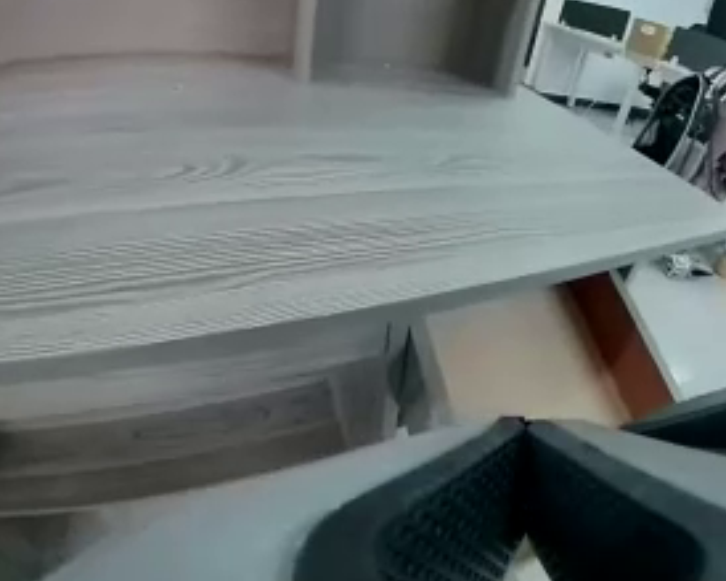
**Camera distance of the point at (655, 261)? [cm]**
Around 133.1 centimeters.

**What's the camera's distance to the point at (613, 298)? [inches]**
Around 11.5 inches.

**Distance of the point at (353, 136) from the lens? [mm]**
Around 293 millimeters.

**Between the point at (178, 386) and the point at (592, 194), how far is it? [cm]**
Around 28.5 centimeters.

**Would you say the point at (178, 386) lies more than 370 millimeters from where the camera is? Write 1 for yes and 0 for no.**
0

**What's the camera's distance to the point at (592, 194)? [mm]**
Around 248 millimeters.

